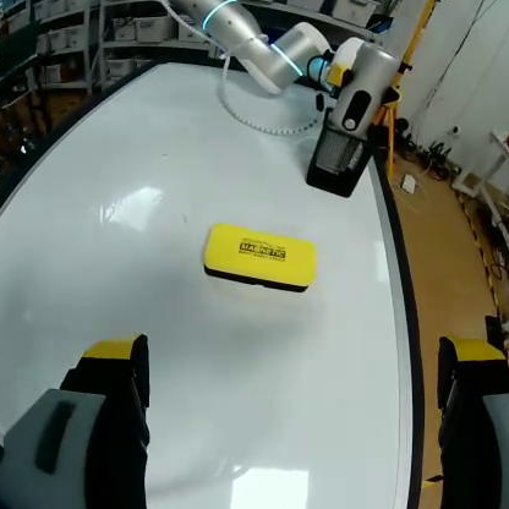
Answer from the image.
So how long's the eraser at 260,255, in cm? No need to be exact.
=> 12
